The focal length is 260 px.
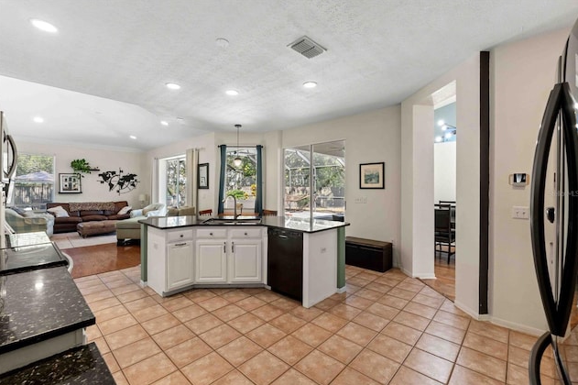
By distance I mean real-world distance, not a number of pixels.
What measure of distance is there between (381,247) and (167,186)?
25.1ft

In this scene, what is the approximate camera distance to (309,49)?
98.3 inches

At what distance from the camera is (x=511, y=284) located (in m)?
2.45

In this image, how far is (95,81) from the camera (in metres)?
3.22

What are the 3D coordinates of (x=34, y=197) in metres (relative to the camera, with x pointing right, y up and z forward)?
(-7.54, -0.15, 7.71)

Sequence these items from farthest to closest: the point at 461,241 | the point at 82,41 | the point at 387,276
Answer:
the point at 387,276, the point at 461,241, the point at 82,41

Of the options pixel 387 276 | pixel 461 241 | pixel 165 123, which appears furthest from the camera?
pixel 165 123

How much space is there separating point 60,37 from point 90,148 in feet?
25.3

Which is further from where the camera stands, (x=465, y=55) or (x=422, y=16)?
(x=465, y=55)

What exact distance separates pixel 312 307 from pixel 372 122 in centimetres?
319

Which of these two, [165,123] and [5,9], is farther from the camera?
[165,123]

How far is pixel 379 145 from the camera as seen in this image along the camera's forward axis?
444 cm

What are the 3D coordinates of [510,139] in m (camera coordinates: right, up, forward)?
(2.05, 0.49, 2.44)

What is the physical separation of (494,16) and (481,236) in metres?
1.93

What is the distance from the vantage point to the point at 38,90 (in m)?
4.74

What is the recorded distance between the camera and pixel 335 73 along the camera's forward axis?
3.05m

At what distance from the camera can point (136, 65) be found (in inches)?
112

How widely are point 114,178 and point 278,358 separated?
30.8 feet

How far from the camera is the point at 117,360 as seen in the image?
6.54ft

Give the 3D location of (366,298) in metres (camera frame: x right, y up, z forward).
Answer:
(0.93, -1.27, 3.15)

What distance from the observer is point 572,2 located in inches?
75.5

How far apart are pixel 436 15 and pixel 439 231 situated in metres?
3.60
